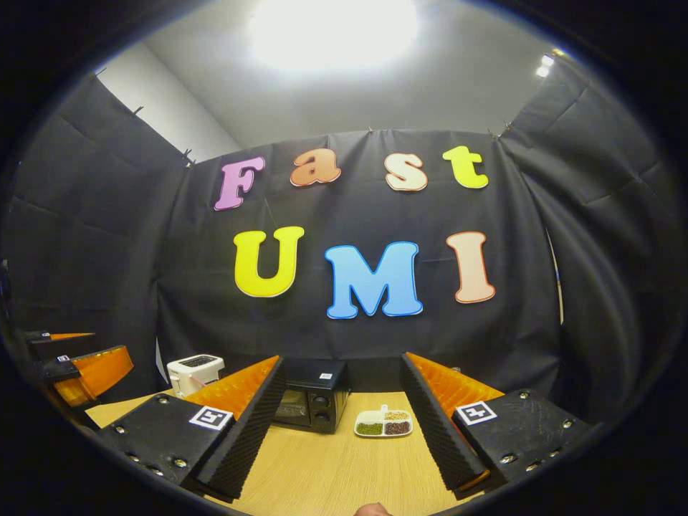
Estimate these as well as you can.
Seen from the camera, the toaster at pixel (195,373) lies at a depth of 50.8 cm.
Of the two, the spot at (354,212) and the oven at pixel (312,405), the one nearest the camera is the oven at pixel (312,405).
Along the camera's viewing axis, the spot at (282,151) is 118.2 cm out.
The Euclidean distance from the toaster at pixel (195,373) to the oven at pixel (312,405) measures 38.2 cm.
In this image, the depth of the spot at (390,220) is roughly 90.0 cm.
